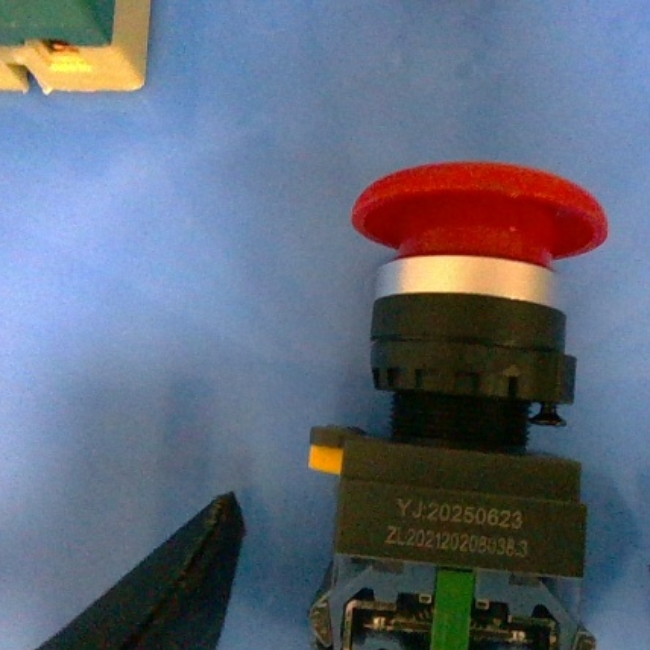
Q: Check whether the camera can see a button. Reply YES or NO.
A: YES
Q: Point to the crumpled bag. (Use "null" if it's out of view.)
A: null
